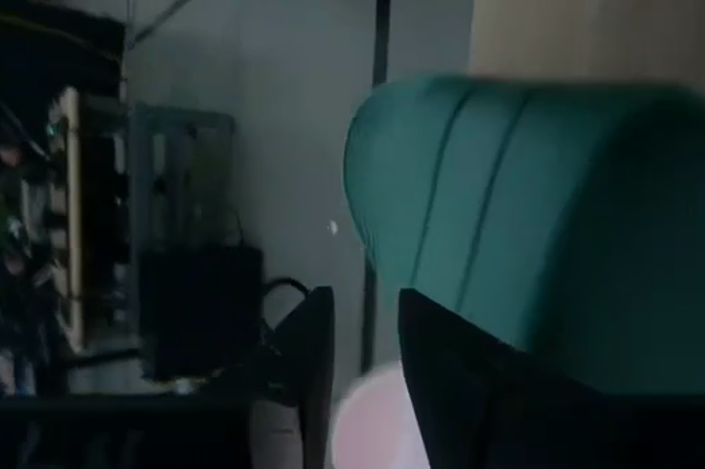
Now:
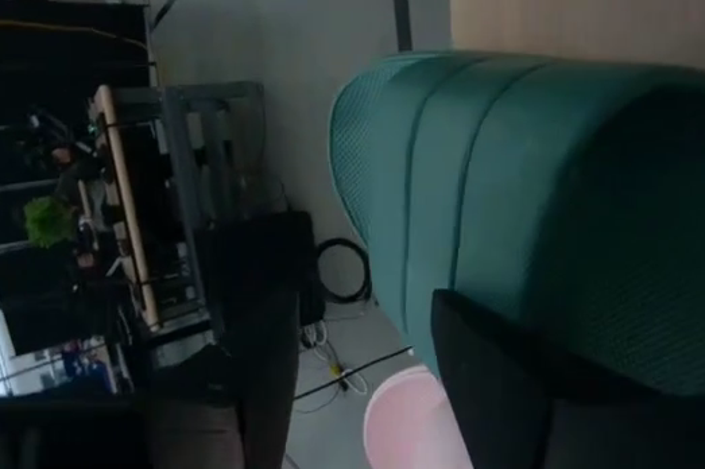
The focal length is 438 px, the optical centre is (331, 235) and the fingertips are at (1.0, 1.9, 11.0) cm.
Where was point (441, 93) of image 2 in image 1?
[471, 105]
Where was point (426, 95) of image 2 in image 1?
[457, 105]
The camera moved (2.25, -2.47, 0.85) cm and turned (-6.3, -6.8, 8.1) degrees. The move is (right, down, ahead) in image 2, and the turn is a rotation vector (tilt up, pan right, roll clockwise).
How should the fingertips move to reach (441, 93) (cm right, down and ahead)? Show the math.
In image 1: (471, 105)
Lens distortion: small
Corrected for the turn = (471, 105) rotated by (6.3, 6.8, -8.1) degrees = (513, 19)
Shift in y = 19 - 93 = -74 px
Pixels from centre = 19 - 235 = -216 px
Depth = (focal length * move down - pixels from centre * move ahead) / shift = (438 * (-2.47) - (-216) * 0.85) / (-74) = (-1081.86 - (-183.6)) / (-74) = -898.26 / (-74) = 12.1 cm
Right of the camera = (x - centre x) * depth / focal length = (441 - 331) * 12.1 / 438 = 3.0 cm
Down from the camera = (y - centre y) * depth / focal length = (93 - 235) * 12.1 / 438 = -3.9 cm
From the fingertips = (right, down, depth) - fingertips = (3.0, -3.9, 12.1) - (1.0, 1.9, 11.0) = (2.0, -5.8, 1.1) cm
If I closed now, would that point be between the fingertips? no
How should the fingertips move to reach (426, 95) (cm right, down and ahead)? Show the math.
In image 1: (457, 105)
Lens distortion: small
Corrected for the turn = (457, 105) rotated by (6.3, 6.8, -8.1) degrees = (497, 22)
Shift in y = 22 - 95 = -73 px
Pixels from centre = 22 - 235 = -213 px
Depth = (focal length * move down - pixels from centre * move ahead) / shift = (438 * (-2.47) - (-213) * 0.85) / (-73) = (-1081.86 - (-181.05)) / (-73) = -900.81 / (-73) = 12.3 cm
Right of the camera = (x - centre x) * depth / focal length = (426 - 331) * 12.3 / 438 = 2.7 cm
Down from the camera = (y - centre y) * depth / focal length = (95 - 235) * 12.3 / 438 = -3.9 cm
From the fingertips = (right, down, depth) - fingertips = (2.7, -3.9, 12.3) - (1.0, 1.9, 11.0) = (1.7, -5.8, 1.3) cm
If I closed now, would that point be between the fingertips? no
